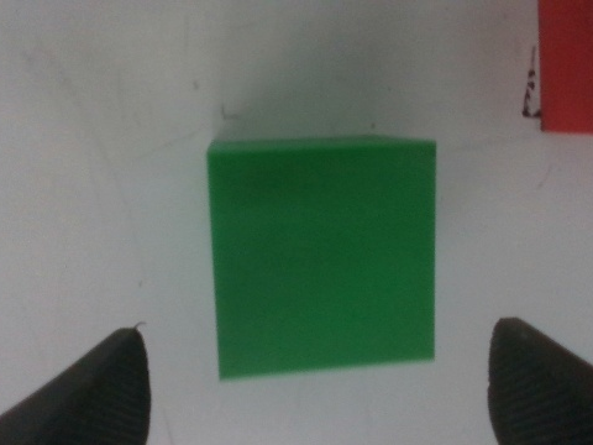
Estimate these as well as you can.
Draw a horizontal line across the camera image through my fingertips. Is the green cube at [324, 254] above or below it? Above.
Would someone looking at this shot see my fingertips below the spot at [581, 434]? No.
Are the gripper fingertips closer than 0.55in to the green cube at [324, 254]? No.
